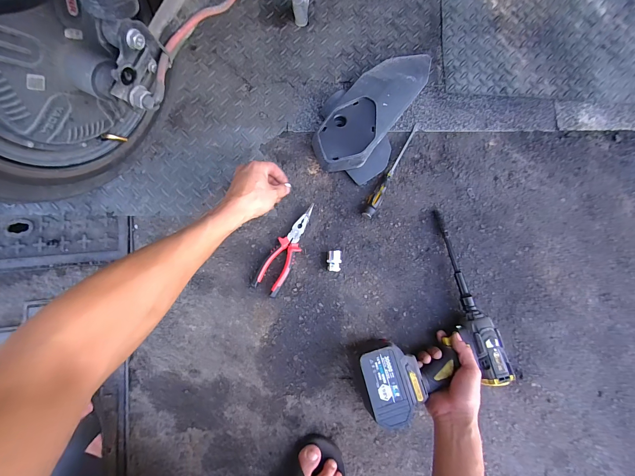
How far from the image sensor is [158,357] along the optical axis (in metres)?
0.53

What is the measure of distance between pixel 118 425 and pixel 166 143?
1.740 feet

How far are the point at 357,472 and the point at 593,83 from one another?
964 mm

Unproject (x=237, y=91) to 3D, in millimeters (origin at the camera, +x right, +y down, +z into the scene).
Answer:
(-168, -306, 594)

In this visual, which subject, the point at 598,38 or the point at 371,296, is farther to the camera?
the point at 598,38

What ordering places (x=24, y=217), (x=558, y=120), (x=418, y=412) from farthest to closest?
(x=558, y=120) → (x=24, y=217) → (x=418, y=412)

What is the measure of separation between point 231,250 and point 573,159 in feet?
2.50

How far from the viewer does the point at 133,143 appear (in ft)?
1.59

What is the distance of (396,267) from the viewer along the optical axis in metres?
0.55

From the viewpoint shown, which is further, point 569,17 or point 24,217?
point 569,17

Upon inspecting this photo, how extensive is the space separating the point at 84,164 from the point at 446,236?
2.043 ft

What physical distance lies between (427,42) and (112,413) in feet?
3.19

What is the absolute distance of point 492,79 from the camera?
0.63 m

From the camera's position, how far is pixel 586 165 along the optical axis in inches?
24.73

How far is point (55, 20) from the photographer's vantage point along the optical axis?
295 mm

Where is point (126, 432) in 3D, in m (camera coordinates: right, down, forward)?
(-0.336, 0.343, 0.499)

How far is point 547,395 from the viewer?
508 mm

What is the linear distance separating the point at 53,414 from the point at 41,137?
1.061 feet

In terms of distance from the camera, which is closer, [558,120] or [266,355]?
[266,355]

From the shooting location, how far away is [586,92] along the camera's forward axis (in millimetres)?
651

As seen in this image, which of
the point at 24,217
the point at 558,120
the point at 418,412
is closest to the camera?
the point at 418,412

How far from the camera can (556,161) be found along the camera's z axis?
62.1 cm

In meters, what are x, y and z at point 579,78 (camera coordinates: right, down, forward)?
(0.604, -0.368, 0.653)
